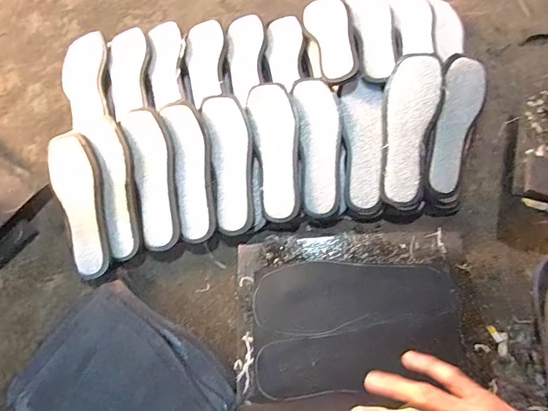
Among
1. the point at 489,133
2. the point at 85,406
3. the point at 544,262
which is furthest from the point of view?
the point at 489,133

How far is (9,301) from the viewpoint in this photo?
59.1cm

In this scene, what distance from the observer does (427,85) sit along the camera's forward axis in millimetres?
565

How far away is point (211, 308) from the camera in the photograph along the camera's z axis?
0.578 meters

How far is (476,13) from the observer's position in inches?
29.36

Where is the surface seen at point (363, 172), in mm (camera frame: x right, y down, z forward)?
(144, -53, 592)

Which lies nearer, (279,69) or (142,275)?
(142,275)

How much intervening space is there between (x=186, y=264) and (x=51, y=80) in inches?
18.55

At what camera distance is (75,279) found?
61.0 cm

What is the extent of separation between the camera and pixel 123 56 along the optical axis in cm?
68.2

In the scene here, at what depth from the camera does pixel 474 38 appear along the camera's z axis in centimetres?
72.6

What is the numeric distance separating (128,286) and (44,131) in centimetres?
34.4

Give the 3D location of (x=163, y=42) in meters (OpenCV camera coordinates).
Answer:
(-0.206, -0.306, 0.695)

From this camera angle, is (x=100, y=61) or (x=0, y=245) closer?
(x=0, y=245)

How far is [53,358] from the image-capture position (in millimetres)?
520

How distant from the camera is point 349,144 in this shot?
605 millimetres

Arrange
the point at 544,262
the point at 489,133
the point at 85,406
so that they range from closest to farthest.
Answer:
the point at 85,406 < the point at 544,262 < the point at 489,133

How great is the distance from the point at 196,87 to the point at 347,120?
10.70 inches

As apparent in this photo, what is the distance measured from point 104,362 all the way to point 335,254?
1.161 ft

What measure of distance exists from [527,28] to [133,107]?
29.87 inches

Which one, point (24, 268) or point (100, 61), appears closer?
point (24, 268)

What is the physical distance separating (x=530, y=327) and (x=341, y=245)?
305 millimetres

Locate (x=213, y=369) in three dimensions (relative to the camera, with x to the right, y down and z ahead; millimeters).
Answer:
(-83, 224, 515)
